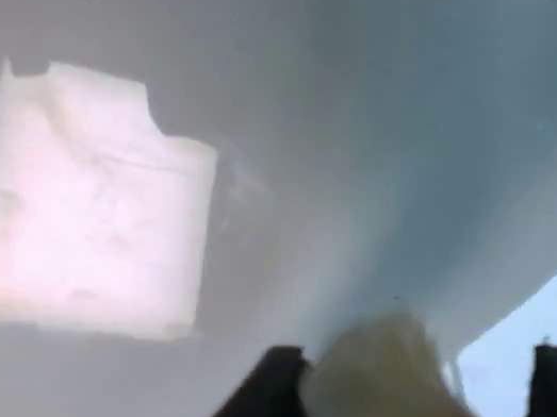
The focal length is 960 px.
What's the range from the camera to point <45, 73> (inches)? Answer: 5.3 in.
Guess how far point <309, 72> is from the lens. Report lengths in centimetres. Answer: 13.8 cm.
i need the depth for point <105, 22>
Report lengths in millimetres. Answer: 133 mm.
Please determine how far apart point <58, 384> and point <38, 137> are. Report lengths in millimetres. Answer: 42 mm.
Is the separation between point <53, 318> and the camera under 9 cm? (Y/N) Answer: N.
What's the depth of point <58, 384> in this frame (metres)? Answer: 0.159 m.
